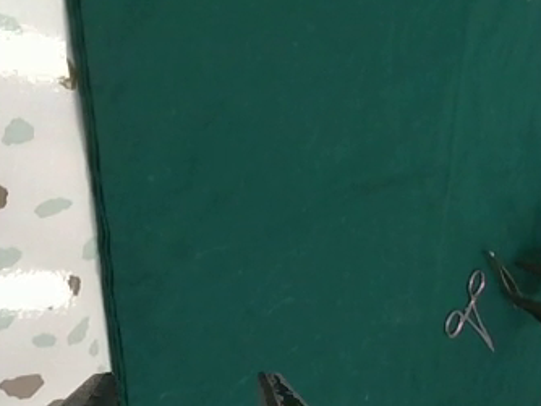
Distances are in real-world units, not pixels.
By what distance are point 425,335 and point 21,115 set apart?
38.5 centimetres

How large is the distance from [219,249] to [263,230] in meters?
0.032

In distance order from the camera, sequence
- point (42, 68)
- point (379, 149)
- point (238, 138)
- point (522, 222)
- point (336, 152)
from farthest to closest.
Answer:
point (522, 222), point (379, 149), point (336, 152), point (238, 138), point (42, 68)

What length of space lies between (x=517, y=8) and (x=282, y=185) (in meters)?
0.263

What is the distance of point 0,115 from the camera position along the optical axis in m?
0.235

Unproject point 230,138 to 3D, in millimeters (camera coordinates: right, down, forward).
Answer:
(-20, -32, 319)

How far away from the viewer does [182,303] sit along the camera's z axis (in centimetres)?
31.8

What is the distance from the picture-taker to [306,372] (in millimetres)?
412

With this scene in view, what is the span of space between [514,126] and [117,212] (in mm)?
382

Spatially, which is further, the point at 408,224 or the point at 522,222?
the point at 522,222

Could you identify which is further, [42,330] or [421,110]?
[421,110]

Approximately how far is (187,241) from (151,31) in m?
0.100

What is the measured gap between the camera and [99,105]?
26.0 cm

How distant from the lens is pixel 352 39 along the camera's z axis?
1.212 ft

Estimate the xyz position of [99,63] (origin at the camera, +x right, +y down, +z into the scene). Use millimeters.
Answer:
(-69, -56, 258)

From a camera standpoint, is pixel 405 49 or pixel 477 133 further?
pixel 477 133

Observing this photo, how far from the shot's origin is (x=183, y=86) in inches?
11.46

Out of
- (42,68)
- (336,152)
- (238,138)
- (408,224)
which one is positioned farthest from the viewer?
(408,224)

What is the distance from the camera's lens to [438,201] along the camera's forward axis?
48.3 cm

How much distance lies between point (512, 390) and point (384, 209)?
385 mm

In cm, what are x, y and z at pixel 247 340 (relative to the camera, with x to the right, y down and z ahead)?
(-1.4, 8.0, 36.1)

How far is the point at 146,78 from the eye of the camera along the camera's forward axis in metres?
0.276

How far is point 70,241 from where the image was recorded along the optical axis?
26.7 centimetres
